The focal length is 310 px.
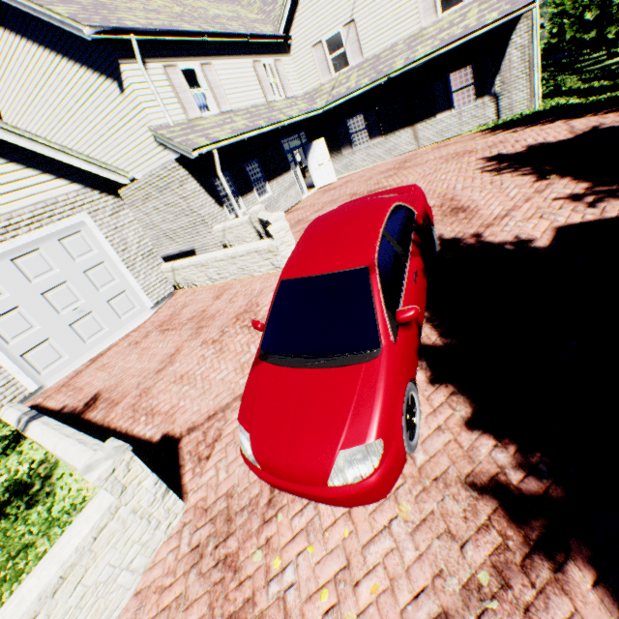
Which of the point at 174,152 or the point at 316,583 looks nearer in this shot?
the point at 316,583

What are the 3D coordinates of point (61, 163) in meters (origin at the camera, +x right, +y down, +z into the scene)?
(-6.20, -3.64, 7.73)

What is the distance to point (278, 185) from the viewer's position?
1455 centimetres

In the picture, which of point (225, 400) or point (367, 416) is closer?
point (367, 416)

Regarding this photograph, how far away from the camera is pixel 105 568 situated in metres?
3.33

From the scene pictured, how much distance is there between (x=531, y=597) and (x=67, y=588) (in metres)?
4.13

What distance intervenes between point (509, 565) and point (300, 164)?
35.5 metres

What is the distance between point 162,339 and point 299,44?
16.2 metres

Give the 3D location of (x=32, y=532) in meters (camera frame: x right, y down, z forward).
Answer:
(-4.16, 3.35, 4.64)

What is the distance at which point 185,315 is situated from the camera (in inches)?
322

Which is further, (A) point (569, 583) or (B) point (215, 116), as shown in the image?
(B) point (215, 116)

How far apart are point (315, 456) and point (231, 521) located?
1.73 m

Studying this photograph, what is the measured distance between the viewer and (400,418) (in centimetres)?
288

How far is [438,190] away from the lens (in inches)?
304

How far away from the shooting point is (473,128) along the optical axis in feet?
46.4

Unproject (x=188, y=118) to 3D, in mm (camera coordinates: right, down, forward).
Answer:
(-4164, -6553, 10617)

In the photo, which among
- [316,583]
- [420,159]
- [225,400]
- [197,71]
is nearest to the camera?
[316,583]

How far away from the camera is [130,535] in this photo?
3.54 meters

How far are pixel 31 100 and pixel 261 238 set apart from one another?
10487 mm

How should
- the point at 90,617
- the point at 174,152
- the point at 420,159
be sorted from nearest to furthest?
the point at 90,617, the point at 174,152, the point at 420,159

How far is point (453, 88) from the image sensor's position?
16.7 metres

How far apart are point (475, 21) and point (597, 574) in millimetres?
16242

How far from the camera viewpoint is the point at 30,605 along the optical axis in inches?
111
